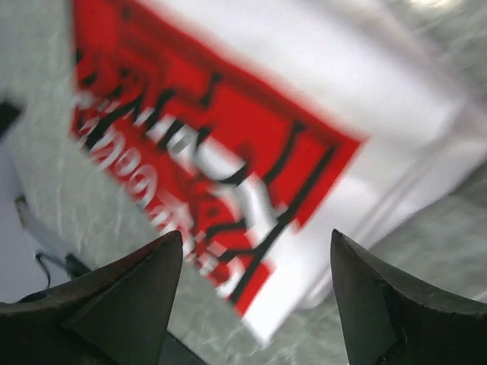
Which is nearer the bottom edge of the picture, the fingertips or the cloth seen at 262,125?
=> the fingertips
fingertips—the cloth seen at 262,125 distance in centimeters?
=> 7.1 centimeters
